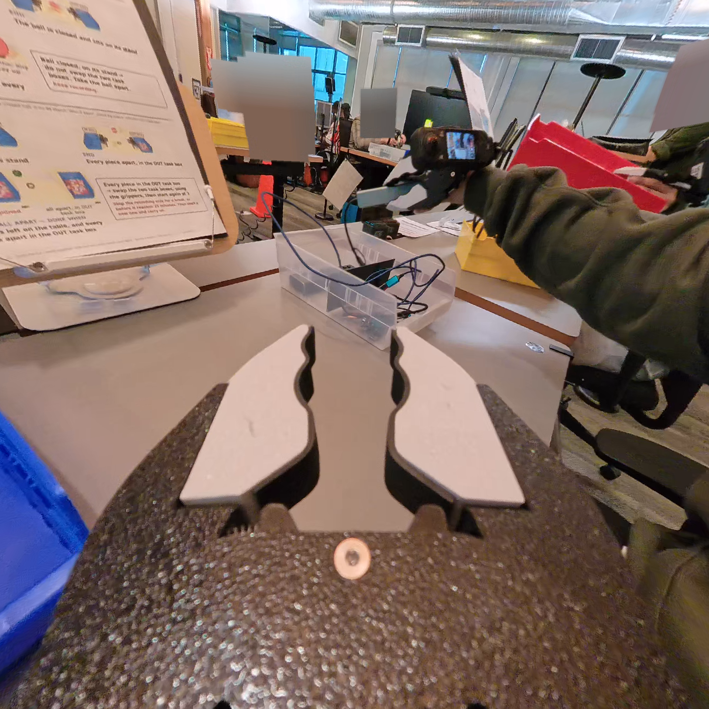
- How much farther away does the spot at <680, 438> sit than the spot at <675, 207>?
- Approx. 92.5 cm.
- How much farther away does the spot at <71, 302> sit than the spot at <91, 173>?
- Approx. 8.6 cm.
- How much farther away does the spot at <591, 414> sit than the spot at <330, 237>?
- Approx. 97.8 cm.
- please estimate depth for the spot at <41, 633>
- Approx. 17.0 cm.
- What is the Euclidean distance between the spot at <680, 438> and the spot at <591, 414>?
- Approx. 48.9 cm.
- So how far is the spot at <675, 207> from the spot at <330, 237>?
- Approx. 80.0 cm.
